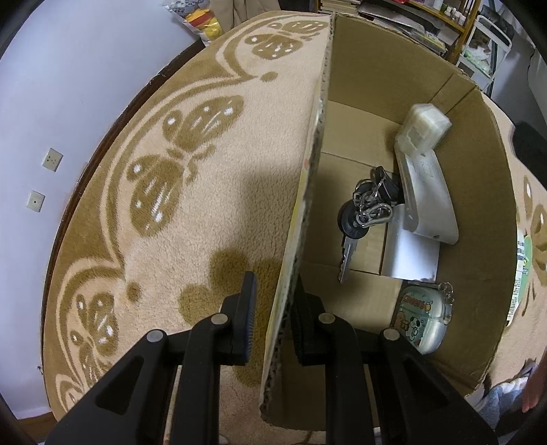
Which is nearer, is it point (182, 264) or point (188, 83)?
point (182, 264)

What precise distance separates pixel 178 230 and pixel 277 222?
0.319 feet

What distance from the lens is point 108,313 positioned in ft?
0.608

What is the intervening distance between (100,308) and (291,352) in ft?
0.790

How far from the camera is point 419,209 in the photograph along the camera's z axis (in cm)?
12.9

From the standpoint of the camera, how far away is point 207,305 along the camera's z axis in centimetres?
17.3

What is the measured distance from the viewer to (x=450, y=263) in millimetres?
127

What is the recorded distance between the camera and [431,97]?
0.133 meters

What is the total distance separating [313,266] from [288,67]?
251mm

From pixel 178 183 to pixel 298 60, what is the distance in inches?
9.08

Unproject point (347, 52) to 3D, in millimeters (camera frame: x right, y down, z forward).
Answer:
(62, -139, 125)

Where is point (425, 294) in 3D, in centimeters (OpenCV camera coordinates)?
(11.7, 5.5, 12.6)

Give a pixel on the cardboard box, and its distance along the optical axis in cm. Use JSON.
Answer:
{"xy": [377, 84], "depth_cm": 15.0}

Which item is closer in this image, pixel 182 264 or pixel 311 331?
pixel 311 331

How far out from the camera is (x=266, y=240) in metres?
0.181

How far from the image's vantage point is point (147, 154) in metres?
0.225

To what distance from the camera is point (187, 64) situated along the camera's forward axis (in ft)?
0.895

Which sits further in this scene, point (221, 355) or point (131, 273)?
point (131, 273)
